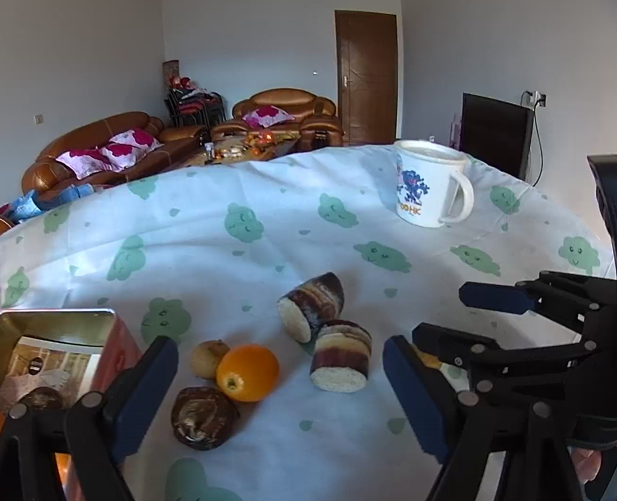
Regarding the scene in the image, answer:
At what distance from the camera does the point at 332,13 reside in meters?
3.07

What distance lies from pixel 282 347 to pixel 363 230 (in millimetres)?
193

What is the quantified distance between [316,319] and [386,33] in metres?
4.50

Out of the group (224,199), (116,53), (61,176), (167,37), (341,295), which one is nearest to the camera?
(341,295)

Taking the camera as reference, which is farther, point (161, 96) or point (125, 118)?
point (161, 96)

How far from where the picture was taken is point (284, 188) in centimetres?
37.5

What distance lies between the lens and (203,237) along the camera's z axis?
1.055 feet

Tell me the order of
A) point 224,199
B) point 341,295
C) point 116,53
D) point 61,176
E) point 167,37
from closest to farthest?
point 341,295 → point 224,199 → point 61,176 → point 116,53 → point 167,37

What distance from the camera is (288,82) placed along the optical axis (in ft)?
11.94

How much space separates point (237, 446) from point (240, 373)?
0.05 meters

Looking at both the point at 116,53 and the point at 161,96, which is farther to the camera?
the point at 161,96

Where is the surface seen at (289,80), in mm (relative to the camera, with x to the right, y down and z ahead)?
(-219, -2414, 3628)

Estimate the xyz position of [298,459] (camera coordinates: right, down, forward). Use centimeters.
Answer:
(-0.2, 11.5, 13.0)

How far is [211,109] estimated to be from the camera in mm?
3523

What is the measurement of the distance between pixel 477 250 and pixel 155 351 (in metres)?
0.35

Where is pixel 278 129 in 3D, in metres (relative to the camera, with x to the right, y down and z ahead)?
(-0.300, -1.316, 2.952)

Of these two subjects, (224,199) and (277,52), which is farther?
(277,52)

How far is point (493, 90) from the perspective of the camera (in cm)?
170.6

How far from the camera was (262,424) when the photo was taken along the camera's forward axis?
149 mm

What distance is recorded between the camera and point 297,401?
0.16m

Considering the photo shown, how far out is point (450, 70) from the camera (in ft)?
7.45

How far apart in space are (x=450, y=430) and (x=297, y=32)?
4.45 meters

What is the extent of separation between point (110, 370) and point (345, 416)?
14.5 centimetres
